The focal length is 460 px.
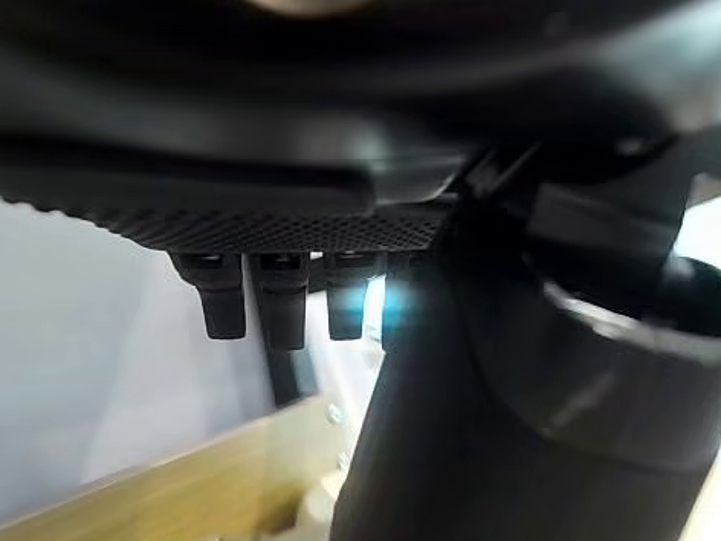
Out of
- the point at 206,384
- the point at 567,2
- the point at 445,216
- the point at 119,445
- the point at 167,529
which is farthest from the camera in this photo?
the point at 206,384

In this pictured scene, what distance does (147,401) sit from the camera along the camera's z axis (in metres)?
0.162

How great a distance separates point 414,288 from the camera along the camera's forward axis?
0.209ft

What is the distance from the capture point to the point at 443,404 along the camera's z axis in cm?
5.9

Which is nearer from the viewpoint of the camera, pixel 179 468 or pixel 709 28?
pixel 709 28

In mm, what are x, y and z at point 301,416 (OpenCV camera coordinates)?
(-25, 62, 189)

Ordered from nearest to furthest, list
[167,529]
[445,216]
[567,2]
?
[567,2] → [445,216] → [167,529]

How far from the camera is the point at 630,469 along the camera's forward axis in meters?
0.054

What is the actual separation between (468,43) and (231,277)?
0.093 metres

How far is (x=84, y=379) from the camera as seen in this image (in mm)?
145

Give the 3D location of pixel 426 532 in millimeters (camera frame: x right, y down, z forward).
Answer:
(9, 36, 61)

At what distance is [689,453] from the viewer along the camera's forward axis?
54 millimetres

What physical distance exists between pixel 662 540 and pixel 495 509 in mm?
22

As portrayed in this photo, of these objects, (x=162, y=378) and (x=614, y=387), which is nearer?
(x=614, y=387)

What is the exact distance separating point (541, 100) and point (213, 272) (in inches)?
3.58

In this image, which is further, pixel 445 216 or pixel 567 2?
pixel 445 216

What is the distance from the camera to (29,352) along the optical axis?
13.4cm

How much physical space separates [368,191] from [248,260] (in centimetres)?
7.9

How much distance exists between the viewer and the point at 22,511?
0.391 feet

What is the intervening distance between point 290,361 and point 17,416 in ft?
0.402

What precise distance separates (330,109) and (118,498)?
0.372 feet

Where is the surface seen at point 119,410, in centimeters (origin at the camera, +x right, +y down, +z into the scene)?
(-8.4, 4.9, 15.2)

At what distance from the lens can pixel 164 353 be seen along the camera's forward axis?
174 millimetres
